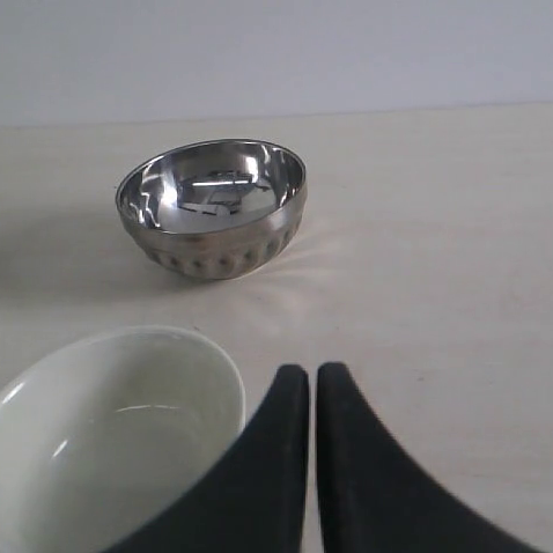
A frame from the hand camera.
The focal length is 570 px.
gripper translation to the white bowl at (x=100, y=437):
114 mm left, 130 mm down and 155 mm forward.
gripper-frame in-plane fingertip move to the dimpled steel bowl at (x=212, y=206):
77 mm left and 49 mm down.
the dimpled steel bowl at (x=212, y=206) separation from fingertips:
338 mm.
